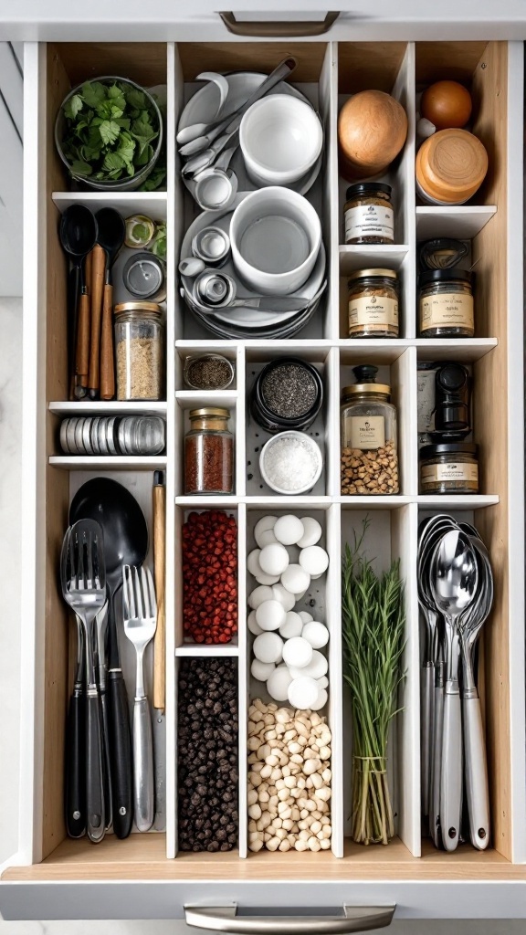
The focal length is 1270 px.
In real life, the black ladle at (117,555) is about 11.1 inches long.
The estimated width of the labeled spice jar at (368,435) is 1.7 inches.
The larger object between the rosemary sprig bunch at (373,686) and the labeled spice jar at (368,435) turns out to be the rosemary sprig bunch.
The actual length of the silver spoon at (453,605) is close to 9.5 inches.
